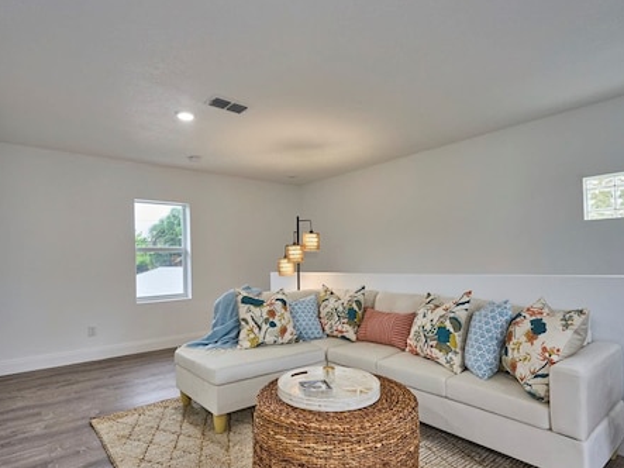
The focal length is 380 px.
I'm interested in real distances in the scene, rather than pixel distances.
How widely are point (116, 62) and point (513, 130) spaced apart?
3.51 metres

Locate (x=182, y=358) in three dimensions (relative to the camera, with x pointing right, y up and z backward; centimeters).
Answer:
(-101, -97, -292)

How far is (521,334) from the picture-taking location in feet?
7.33

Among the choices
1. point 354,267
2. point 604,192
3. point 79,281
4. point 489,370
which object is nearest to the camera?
point 489,370

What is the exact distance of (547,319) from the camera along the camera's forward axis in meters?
2.21

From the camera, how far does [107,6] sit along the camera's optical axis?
1.89 metres

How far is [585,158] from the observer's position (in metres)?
3.34

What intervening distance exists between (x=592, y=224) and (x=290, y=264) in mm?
2831

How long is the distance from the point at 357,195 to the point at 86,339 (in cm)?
392

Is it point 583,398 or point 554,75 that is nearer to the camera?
point 583,398

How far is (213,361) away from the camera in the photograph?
8.81 ft

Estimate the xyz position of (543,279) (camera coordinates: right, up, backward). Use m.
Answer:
(1.60, -0.32, -2.66)

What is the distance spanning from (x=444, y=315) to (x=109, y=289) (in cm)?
396

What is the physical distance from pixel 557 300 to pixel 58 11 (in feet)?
11.2

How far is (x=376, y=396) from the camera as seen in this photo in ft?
6.15

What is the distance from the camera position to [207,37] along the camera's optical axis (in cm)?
219

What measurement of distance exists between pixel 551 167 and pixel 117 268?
490 cm

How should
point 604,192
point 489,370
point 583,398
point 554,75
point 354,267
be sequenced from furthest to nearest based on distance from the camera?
point 354,267 → point 604,192 → point 554,75 → point 489,370 → point 583,398

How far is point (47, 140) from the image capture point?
3965mm

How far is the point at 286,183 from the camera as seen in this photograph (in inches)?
252

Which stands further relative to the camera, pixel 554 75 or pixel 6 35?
pixel 554 75

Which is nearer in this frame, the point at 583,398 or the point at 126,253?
the point at 583,398

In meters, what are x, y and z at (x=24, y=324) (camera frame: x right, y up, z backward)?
(-3.12, -0.99, -4.06)
